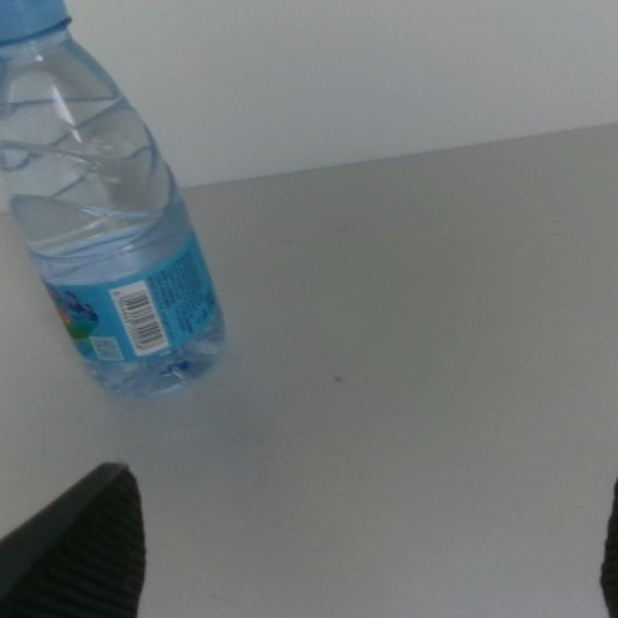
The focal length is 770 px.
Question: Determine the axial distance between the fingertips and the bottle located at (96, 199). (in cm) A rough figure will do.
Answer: 20 cm

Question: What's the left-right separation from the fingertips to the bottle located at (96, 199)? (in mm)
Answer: Left by 99 mm

